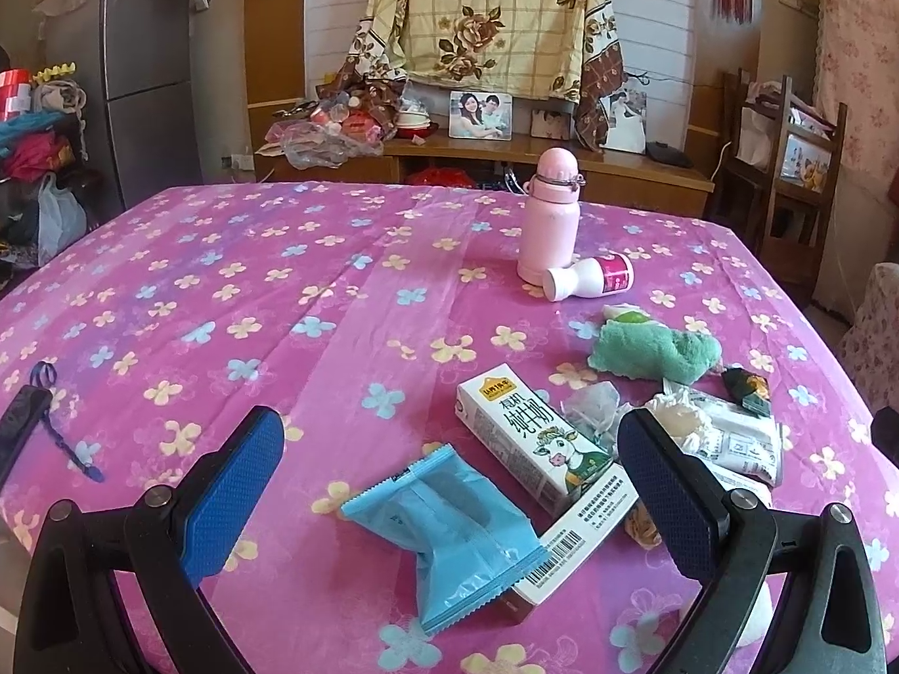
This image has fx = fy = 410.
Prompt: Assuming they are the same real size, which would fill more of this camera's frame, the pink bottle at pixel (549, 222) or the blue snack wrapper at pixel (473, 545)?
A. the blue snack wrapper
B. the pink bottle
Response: A.

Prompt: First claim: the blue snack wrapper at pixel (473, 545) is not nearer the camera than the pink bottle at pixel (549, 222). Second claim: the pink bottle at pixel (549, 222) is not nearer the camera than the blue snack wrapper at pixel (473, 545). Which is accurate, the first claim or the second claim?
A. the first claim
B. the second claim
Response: B.

